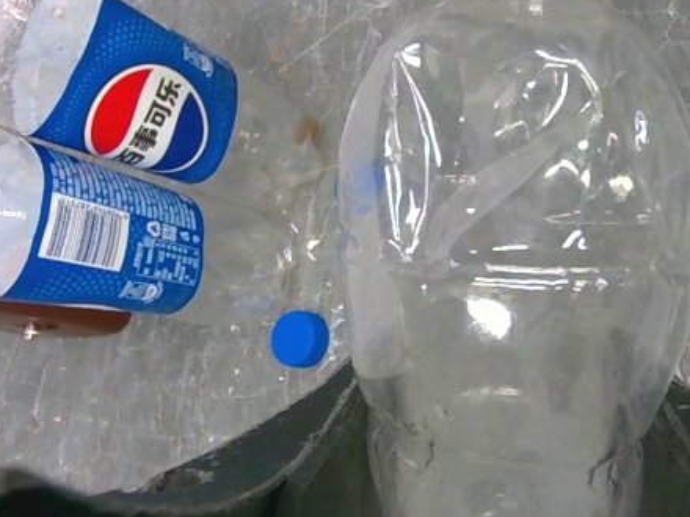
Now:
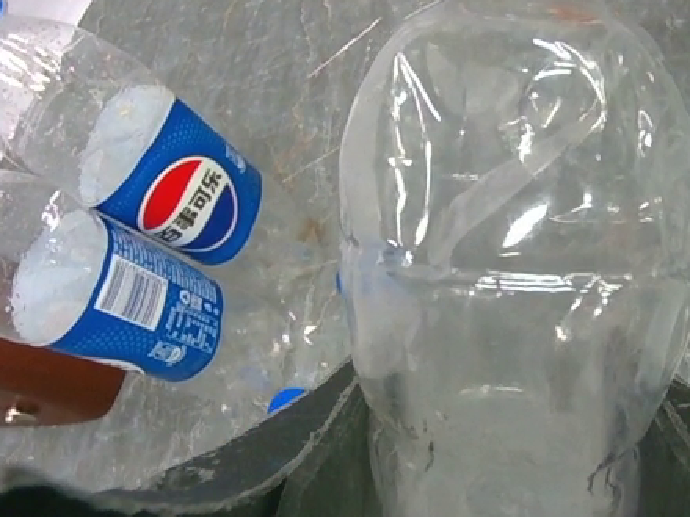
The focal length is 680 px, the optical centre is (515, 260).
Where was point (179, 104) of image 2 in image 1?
[112, 1]
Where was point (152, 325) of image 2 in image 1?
[116, 265]
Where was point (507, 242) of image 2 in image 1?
moved
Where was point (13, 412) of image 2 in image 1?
[31, 331]
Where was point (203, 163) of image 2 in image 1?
[154, 72]
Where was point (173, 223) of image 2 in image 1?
[129, 145]
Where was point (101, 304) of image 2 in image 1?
[46, 252]
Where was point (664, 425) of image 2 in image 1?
on the gripper
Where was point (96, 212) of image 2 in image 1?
[32, 141]
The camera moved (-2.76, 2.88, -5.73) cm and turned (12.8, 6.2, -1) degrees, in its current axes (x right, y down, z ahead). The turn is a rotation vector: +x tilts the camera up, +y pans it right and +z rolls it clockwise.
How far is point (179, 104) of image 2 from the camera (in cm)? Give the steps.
In image 1: (112, 1)
Lens distortion: small
Corrected for the turn = (112, 1) rotated by (-12.8, -6.2, 1) degrees = (38, 144)
Shift in x = 38 − 179 = -141 px
Pixels from centre = 38 − 515 = -477 px
Depth = (focal length × move right − pixels from centre × move ahead) / shift = (680 × (-2.76) − (-477) × (-5.73)) / (-141) = (-1876.8 − 2733.21) / (-141) = -4610.01 / (-141) = 32.7 cm
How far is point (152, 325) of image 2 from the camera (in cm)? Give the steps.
In image 1: (116, 265)
Lens distortion: small
Corrected for the turn = (116, 265) rotated by (-12.8, -6.2, 1) degrees = (-5, 418)
Shift in x = -5 − 152 = -157 px
Pixels from centre = -5 − 515 = -520 px
Depth = (focal length × move right − pixels from centre × move ahead) / shift = (680 × (-2.76) − (-520) × (-5.73)) / (-157) = (-1876.8 − 2979.6) / (-157) = -4856.4 / (-157) = 30.9 cm
